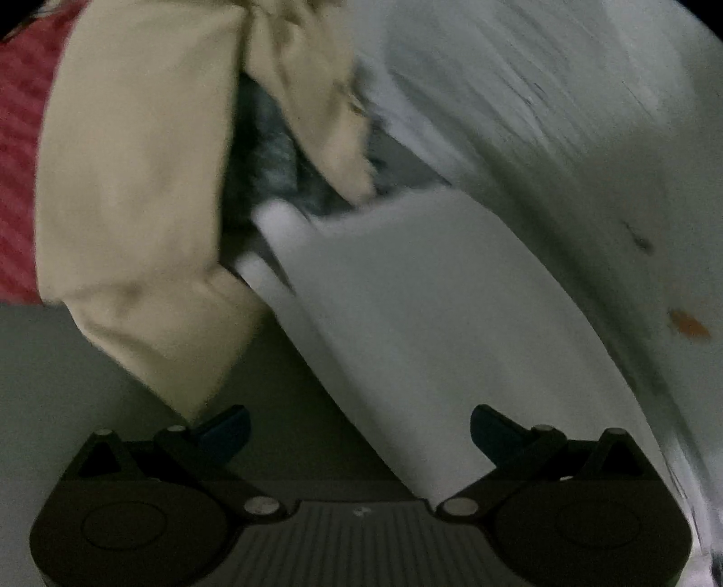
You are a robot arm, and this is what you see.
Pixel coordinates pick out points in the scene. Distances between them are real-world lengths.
Distance (the spot at (540,87), the spot at (123,516)) = 48.9 cm.
measured depth of the spot at (509,171) = 38.6 cm.
depth separation the spot at (150,502) to the spot at (481,120) = 31.0 cm.
the spot at (540,87) depth (from camera) = 29.1 cm.
spatial distance the spot at (481,120) to the spot at (509,171) = 7.8 cm.
measured depth of the spot at (123,516) = 4.7 cm.
real distance the spot at (150,502) to the spot at (176,538) = 1.3 cm.
